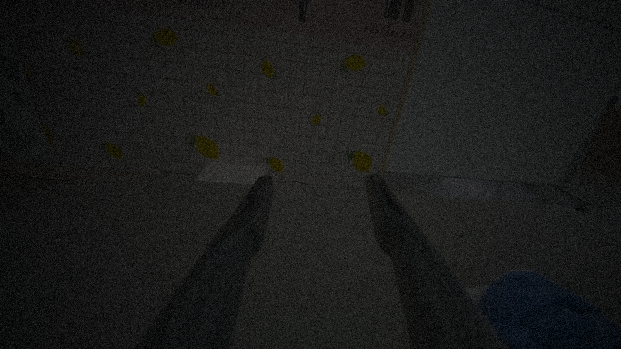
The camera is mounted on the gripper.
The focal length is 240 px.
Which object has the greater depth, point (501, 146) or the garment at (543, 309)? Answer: The more distant is point (501, 146).
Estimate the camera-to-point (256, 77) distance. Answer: I'd say 30.3 inches.
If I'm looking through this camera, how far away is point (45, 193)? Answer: Depth: 13.5 inches.
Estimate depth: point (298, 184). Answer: About 38.0 inches from the camera.
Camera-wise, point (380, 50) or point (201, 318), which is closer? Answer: Point (201, 318) is closer to the camera.
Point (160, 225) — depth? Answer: Point (160, 225) sits about 11.3 inches away.
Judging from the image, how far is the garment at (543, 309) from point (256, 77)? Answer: Roughly 31.5 inches in a straight line.
